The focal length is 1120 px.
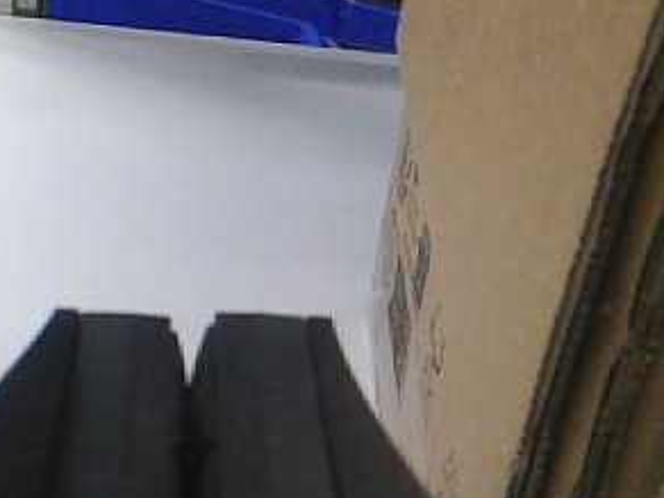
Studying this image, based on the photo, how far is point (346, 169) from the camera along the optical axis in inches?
23.39

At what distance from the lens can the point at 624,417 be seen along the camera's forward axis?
0.184 m

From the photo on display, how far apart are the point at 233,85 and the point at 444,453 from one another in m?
0.424

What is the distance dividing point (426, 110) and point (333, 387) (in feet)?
0.762

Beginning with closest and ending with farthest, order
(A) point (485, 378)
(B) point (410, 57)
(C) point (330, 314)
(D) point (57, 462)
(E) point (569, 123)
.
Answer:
(D) point (57, 462) < (E) point (569, 123) < (A) point (485, 378) < (B) point (410, 57) < (C) point (330, 314)

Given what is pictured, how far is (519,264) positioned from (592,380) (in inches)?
1.26

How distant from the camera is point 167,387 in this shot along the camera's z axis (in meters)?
0.097

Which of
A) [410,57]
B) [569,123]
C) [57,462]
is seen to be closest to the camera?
[57,462]

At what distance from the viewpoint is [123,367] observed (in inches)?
3.87

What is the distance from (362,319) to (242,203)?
0.102m

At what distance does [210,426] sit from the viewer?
0.300 feet

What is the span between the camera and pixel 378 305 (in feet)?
1.384

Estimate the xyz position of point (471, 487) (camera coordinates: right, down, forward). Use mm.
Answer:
(27, 47, 234)

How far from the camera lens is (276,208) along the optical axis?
54.4 cm

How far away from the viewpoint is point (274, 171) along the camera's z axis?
57.7cm

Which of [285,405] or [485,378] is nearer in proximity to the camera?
[285,405]

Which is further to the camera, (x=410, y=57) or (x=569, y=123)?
(x=410, y=57)

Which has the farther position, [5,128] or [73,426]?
[5,128]

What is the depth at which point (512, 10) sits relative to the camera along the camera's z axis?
23.4 cm

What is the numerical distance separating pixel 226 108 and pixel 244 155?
0.184 feet

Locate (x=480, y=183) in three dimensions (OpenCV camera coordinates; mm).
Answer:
(32, -14, 248)

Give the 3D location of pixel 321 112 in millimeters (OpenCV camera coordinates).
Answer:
(-5, -79, 647)

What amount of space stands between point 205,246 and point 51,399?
41.3 centimetres
